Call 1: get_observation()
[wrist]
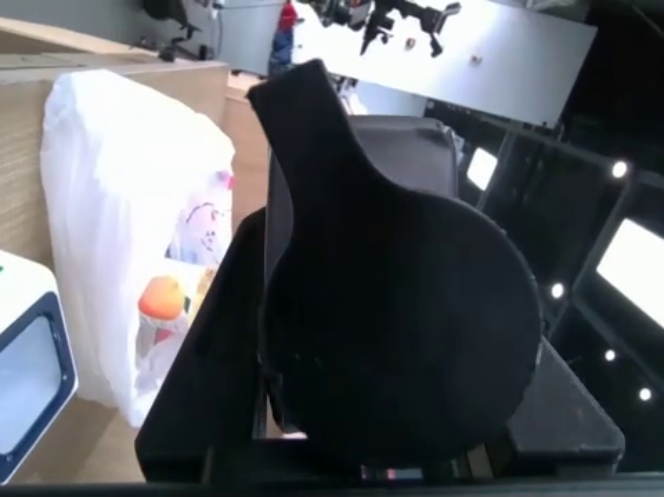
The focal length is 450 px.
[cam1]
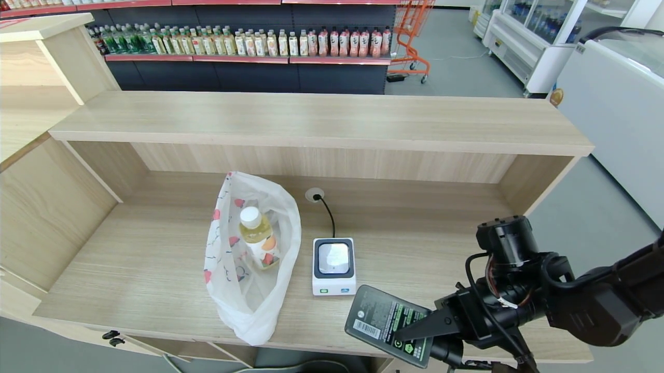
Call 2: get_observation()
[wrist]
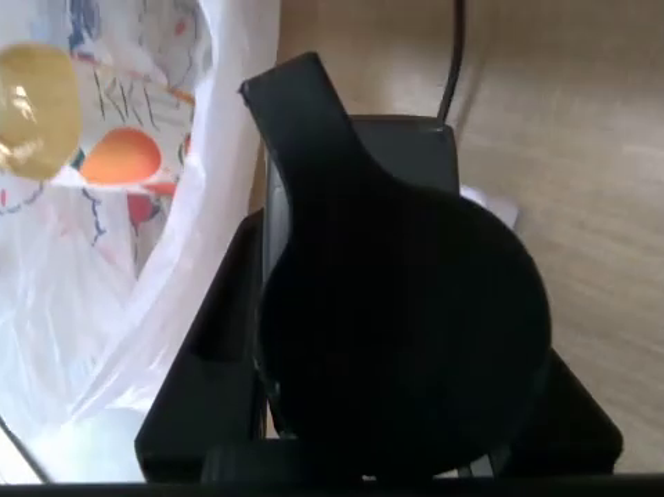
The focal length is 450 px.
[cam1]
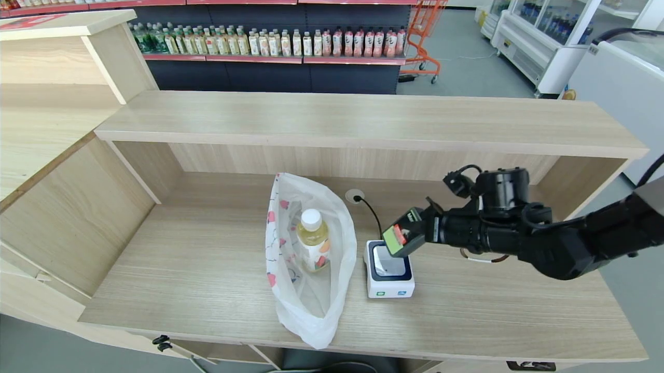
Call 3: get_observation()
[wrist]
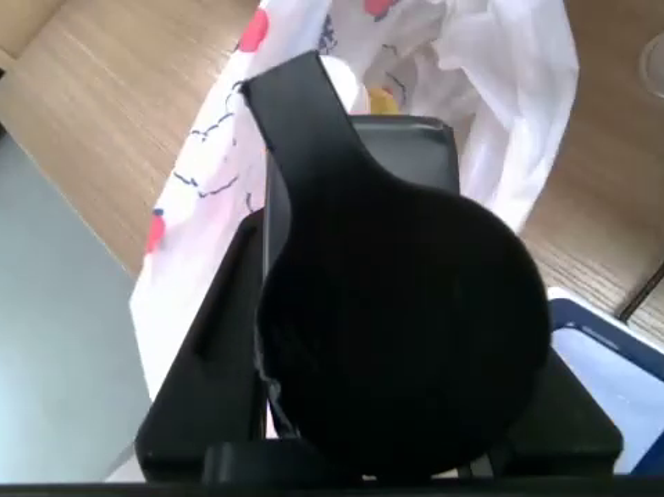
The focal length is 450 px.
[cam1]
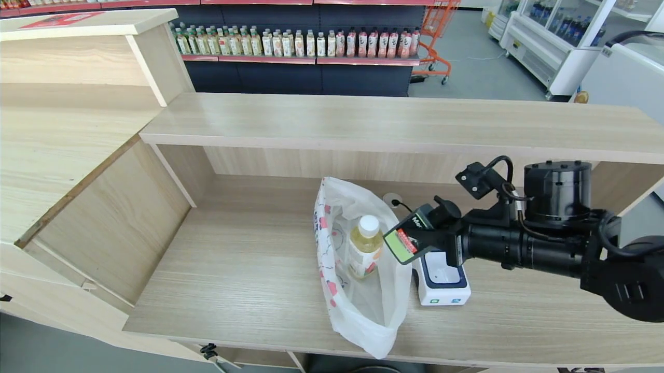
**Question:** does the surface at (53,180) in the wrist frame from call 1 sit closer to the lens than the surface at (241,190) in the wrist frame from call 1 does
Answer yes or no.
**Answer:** Yes.

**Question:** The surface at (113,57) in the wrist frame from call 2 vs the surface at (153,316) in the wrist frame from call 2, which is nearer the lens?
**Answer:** The surface at (153,316) in the wrist frame from call 2.

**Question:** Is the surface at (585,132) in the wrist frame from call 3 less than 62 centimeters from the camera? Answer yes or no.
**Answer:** Yes.

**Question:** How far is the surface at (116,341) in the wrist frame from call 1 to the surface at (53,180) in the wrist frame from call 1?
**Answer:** 13.4 centimeters.

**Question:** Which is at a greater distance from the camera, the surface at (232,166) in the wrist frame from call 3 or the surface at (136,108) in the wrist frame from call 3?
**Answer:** The surface at (136,108) in the wrist frame from call 3.

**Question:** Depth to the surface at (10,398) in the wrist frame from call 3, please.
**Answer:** 124.6 centimeters.

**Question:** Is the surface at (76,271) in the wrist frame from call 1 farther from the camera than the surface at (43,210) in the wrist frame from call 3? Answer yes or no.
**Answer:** No.

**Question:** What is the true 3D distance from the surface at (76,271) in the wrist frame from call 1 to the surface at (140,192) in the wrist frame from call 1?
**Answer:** 8.6 centimeters.

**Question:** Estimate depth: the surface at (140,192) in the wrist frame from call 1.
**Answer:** 32.1 centimeters.

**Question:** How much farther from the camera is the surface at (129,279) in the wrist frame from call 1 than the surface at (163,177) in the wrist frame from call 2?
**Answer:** 7.2 centimeters.

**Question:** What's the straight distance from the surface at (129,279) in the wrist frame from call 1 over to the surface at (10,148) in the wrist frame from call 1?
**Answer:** 11.9 centimeters.

